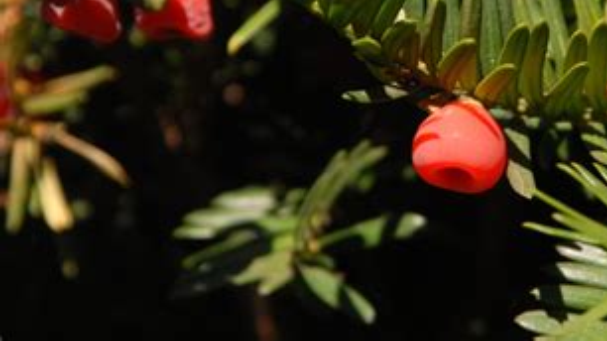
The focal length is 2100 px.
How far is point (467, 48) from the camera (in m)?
0.230
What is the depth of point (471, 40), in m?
0.229
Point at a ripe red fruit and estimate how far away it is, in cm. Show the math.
Location: (459, 147)
Opposite edges: (415, 137), (504, 159)
Apparent size = sqrt((504 - 415)^2 + (159 - 137)^2) = 92 px
True size ≈ 1.0 cm
Distance from the camera = focal length * true size / apparent size = 2100 * 1.0 / 92 = 22.8 cm
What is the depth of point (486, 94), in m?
0.236
